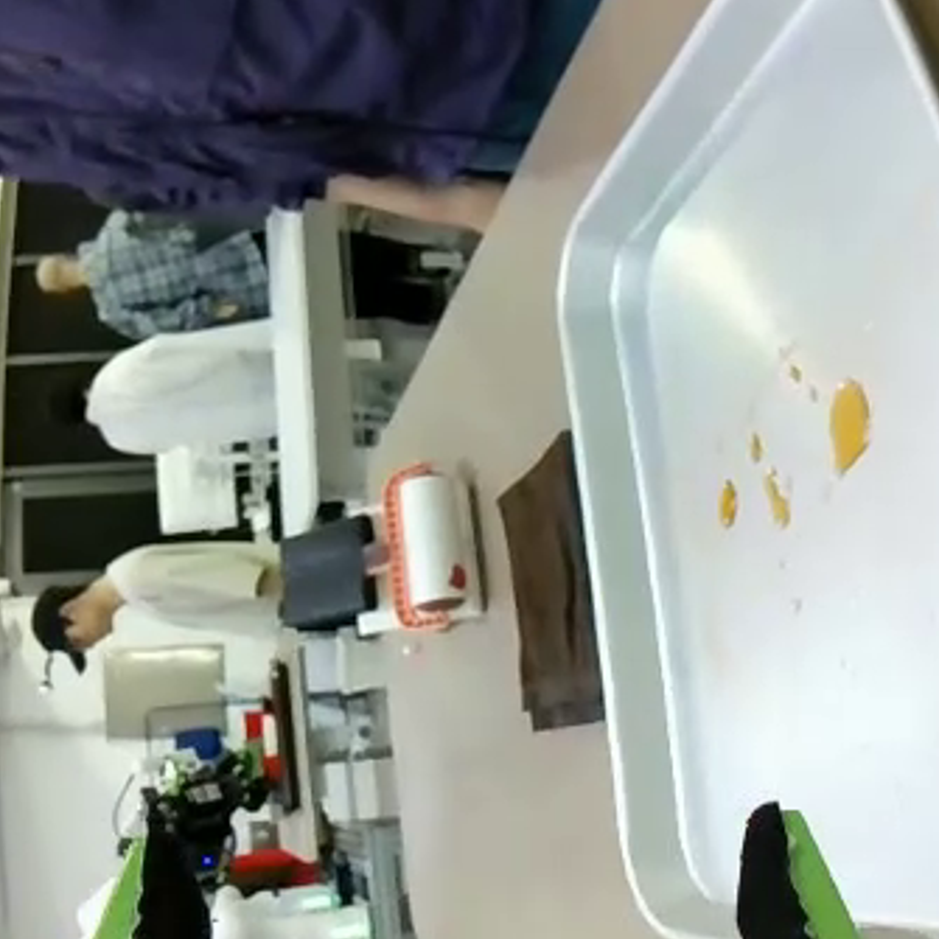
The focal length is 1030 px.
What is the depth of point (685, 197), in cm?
44.5
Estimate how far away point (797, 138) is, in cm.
35.2
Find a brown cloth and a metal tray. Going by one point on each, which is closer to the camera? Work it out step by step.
Brown cloth: pixel (542, 505), depth ≈ 66.0 cm
Metal tray: pixel (870, 665), depth ≈ 33.2 cm
Depths: 33.2 < 66.0
Answer: metal tray
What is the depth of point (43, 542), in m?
5.63
